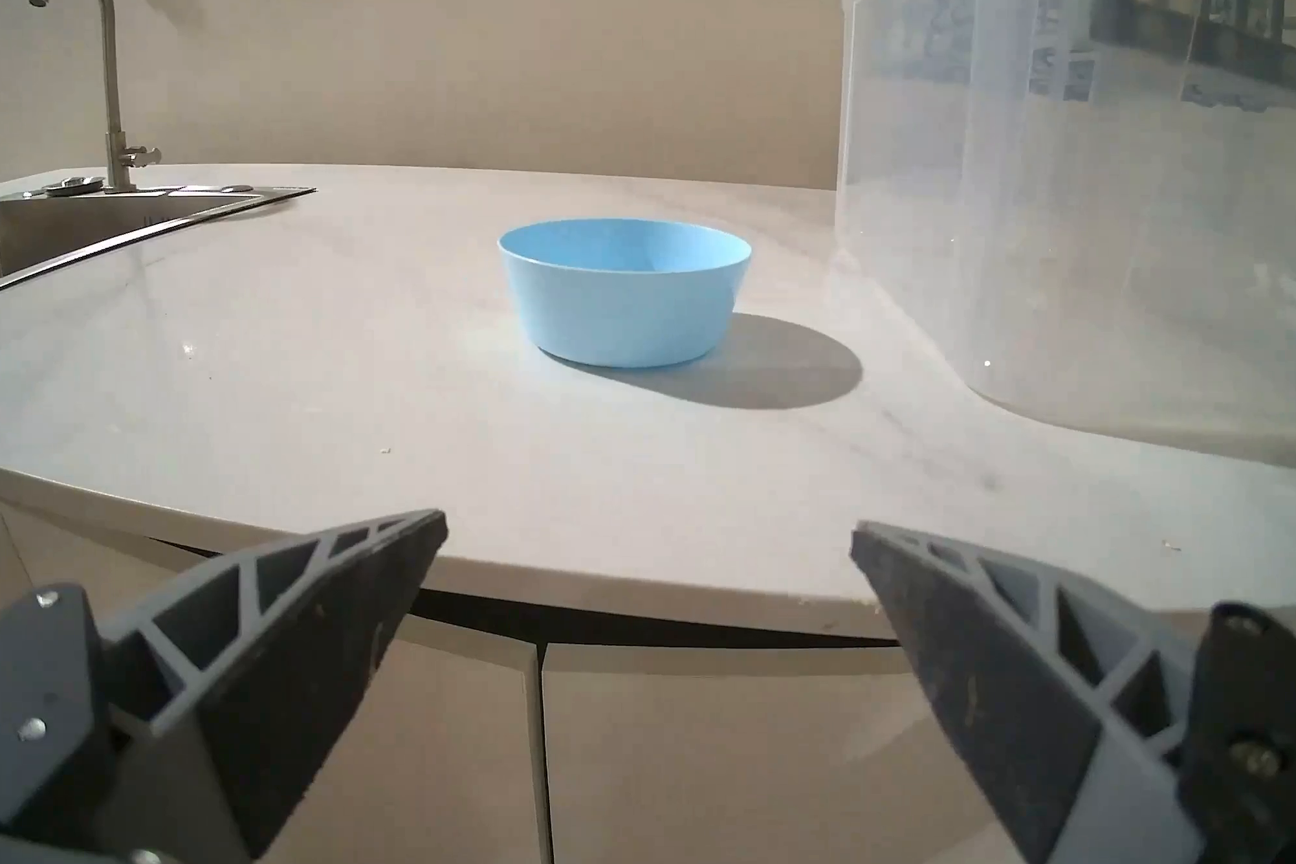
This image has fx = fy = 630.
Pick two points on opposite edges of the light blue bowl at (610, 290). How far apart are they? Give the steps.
True span ≈ 9.7 cm
Edge pixels: (513, 292), (736, 292)
Apparent span = 736 − 513 = 223 px
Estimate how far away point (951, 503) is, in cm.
19.0
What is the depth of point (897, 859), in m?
0.158
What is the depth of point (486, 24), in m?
1.065
